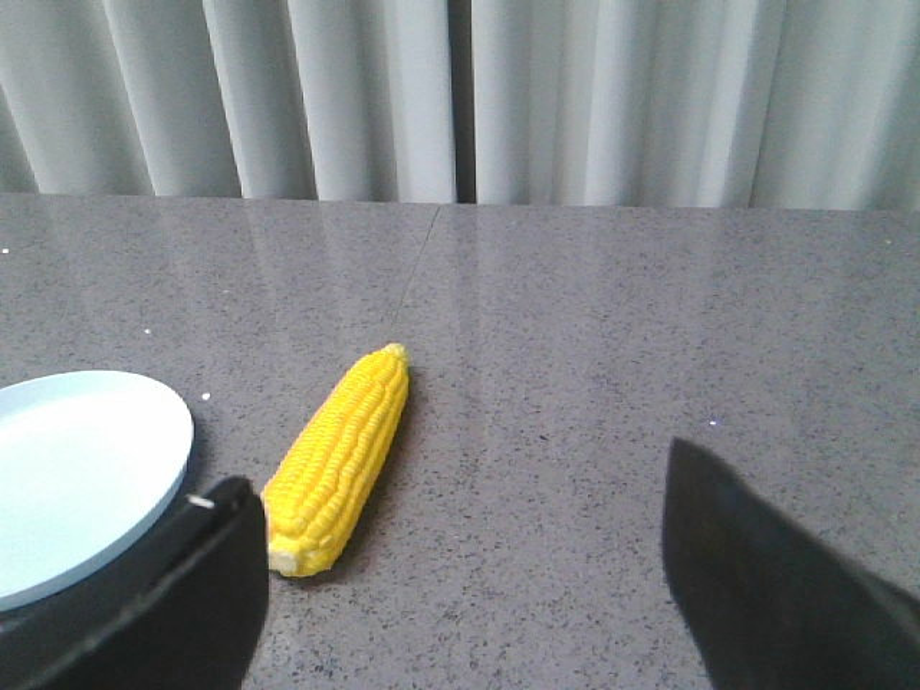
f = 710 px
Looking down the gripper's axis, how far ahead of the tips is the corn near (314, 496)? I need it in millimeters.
Close to 196mm.
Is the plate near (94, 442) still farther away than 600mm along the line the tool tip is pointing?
no
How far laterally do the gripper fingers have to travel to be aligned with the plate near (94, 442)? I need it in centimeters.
That's 23.2cm left.
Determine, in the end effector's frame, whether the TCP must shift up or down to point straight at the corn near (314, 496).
Move the gripper down.
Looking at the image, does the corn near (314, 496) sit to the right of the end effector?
no
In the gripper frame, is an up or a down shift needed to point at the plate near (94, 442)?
Go down.
